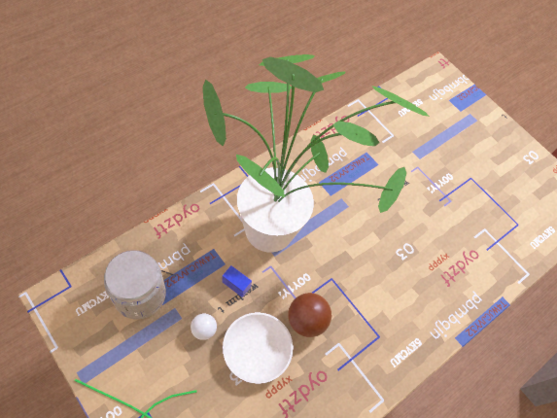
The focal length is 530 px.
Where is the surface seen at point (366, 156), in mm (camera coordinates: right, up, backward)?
(183, 108, -1094)

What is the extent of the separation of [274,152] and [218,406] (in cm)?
42.0

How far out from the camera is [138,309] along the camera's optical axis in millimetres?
841

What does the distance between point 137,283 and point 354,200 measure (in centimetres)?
45.1

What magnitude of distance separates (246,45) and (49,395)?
1.621m

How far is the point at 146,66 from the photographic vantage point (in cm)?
227.2

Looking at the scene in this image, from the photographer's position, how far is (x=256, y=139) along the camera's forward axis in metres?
2.155

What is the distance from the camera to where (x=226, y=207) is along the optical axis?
100.7 cm

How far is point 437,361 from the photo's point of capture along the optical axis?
0.912m

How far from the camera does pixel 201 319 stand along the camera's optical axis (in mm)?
861

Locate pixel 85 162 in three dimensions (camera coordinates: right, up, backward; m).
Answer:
(-0.744, 0.178, -2.024)

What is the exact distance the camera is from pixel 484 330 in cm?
187.9

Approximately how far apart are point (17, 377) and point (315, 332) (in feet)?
4.009

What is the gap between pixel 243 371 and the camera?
2.819 ft

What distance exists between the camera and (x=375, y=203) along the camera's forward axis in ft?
3.428

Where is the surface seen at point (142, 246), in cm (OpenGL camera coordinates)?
(-24.6, -6.8, -95.3)

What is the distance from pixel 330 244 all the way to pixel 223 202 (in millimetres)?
218

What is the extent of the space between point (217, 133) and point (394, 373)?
0.509 meters
